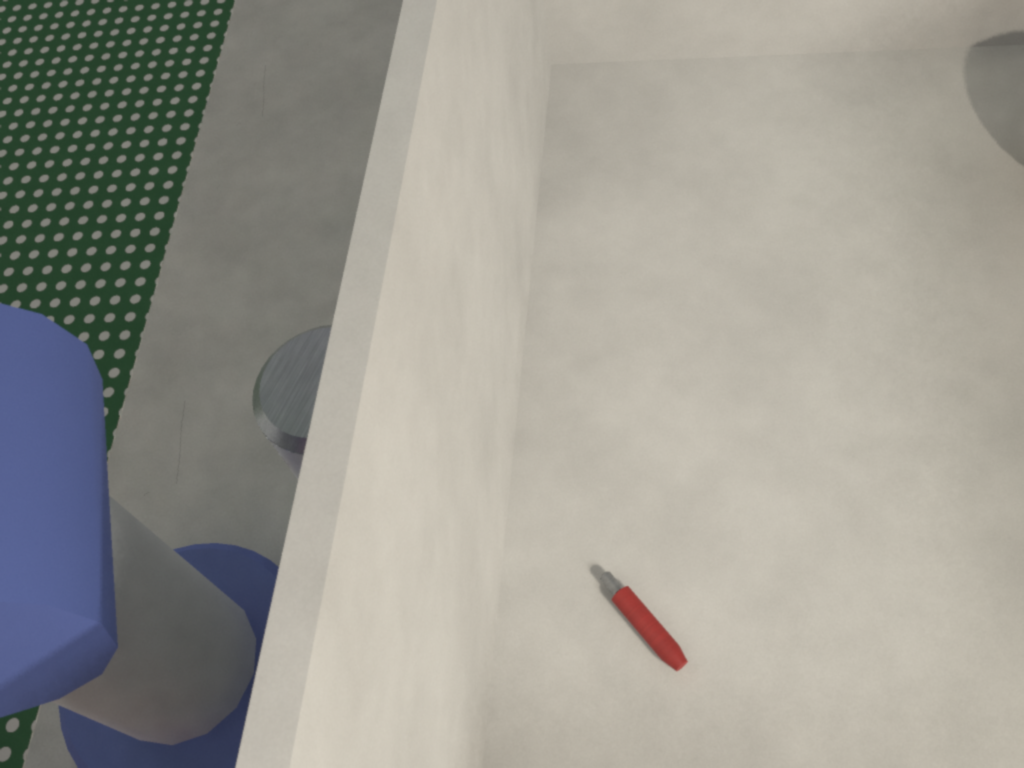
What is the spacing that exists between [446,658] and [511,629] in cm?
9.8

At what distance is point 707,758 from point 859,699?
0.214ft

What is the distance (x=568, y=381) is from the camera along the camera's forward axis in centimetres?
47.8

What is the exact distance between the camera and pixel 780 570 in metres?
0.42

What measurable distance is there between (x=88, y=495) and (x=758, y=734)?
268 millimetres

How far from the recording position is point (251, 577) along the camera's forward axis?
412 millimetres

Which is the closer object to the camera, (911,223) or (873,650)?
(873,650)

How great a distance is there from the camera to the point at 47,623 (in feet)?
0.78

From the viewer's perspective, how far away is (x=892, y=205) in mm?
507

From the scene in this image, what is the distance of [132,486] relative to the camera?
0.48 metres

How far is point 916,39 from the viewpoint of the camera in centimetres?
55.7

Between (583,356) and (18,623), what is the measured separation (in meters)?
0.30

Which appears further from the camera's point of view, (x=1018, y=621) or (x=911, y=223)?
(x=911, y=223)

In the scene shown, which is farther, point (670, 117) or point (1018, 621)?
point (670, 117)

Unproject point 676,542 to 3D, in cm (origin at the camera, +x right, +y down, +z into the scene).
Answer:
(7.3, 7.0, 42.9)

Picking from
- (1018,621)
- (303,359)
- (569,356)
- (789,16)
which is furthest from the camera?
(789,16)

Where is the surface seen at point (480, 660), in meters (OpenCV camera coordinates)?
(-0.012, 0.110, 0.385)

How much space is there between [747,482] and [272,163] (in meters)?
0.34

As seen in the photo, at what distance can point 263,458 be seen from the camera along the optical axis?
482mm

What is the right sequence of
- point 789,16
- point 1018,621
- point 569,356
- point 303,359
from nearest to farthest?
point 303,359
point 1018,621
point 569,356
point 789,16

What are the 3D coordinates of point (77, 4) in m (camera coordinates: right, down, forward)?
(-1.015, -0.887, 2.270)

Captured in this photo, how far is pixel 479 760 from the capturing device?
385mm

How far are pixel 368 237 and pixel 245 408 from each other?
267mm
